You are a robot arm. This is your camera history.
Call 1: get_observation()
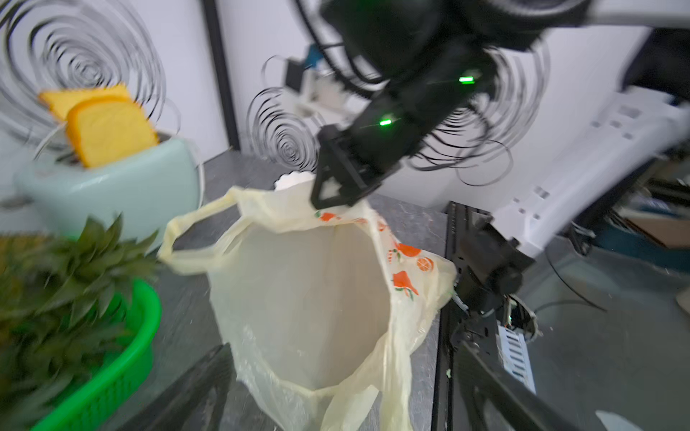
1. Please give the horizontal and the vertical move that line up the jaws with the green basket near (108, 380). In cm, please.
The move is 21.6 cm left and 13.7 cm down.
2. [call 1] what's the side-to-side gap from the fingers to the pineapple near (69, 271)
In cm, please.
It comes to 27.7 cm left.
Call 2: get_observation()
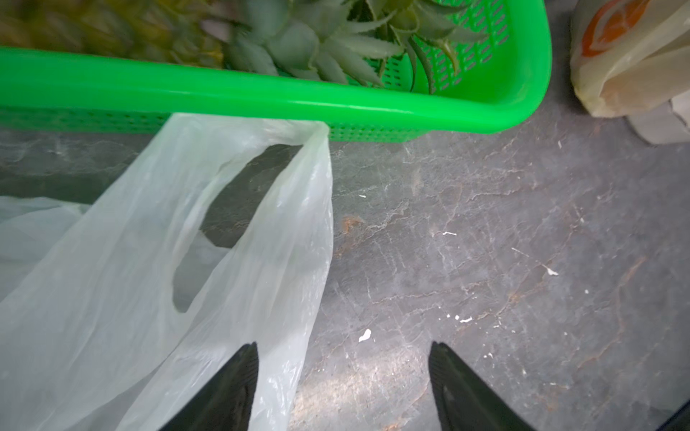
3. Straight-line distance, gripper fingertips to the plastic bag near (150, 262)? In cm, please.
10.3 cm from the fingertips.
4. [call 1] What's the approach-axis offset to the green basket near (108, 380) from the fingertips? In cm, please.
7.2 cm forward.
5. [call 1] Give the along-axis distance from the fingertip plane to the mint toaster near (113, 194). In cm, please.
That'd be 27.4 cm.
